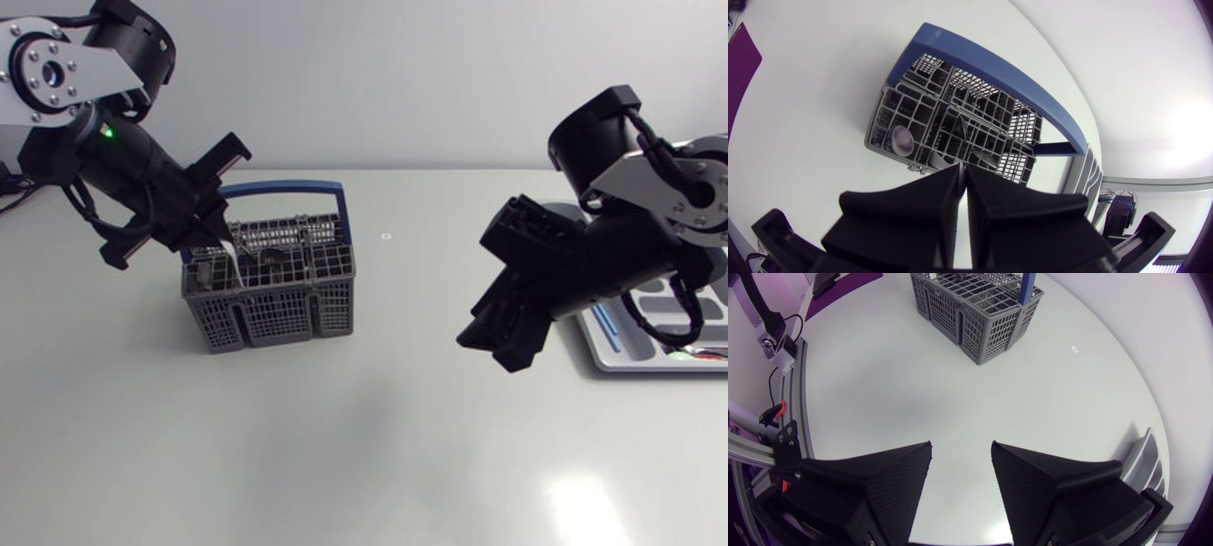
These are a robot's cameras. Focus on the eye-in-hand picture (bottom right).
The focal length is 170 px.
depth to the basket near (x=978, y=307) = 20 cm.
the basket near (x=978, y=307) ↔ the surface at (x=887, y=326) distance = 25 cm.
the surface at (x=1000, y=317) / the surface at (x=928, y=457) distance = 19 cm.
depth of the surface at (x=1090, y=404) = 29 cm.
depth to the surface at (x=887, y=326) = 35 cm.
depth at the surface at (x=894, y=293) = 40 cm.
